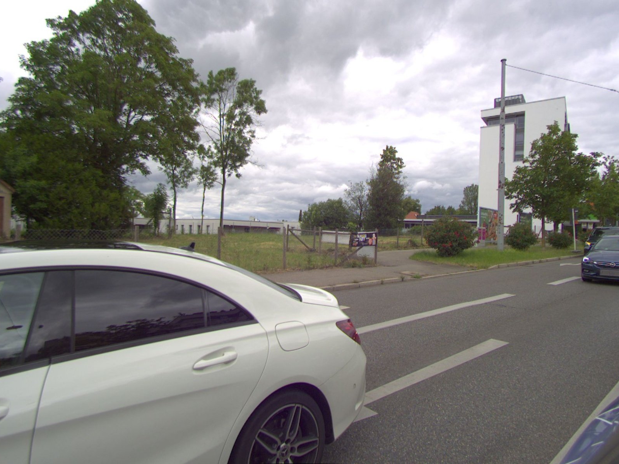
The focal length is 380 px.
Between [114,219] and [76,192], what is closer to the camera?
[76,192]

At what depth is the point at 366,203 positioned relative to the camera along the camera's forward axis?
59.7 m

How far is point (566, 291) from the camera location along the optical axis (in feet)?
31.8

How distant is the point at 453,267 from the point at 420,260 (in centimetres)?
214

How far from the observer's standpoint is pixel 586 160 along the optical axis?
25.1 meters

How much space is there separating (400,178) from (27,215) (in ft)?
182

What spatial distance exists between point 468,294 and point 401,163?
58.9 meters

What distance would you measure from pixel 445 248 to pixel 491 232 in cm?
1824

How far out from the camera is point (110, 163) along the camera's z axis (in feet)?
80.3

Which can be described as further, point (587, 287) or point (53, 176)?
point (53, 176)

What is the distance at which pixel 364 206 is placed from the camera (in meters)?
58.7

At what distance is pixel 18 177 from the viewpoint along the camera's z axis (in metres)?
19.2

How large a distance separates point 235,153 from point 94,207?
12354mm

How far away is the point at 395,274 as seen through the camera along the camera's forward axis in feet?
39.5

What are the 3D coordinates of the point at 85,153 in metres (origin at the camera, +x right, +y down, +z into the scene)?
(-15.58, -5.26, 26.27)

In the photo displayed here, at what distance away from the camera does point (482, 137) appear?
75.0 m

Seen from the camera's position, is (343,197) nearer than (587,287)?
No

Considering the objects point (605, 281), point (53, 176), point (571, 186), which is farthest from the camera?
point (571, 186)

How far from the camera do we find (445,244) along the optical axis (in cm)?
1763

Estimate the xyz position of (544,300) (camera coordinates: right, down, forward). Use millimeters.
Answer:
(5046, 1405, 8388)

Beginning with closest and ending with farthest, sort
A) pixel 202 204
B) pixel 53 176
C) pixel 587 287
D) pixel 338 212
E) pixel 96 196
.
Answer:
pixel 587 287, pixel 53 176, pixel 96 196, pixel 202 204, pixel 338 212

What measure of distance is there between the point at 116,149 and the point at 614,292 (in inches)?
1016

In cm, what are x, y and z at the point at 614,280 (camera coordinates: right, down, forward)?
(931, 143, 1198)
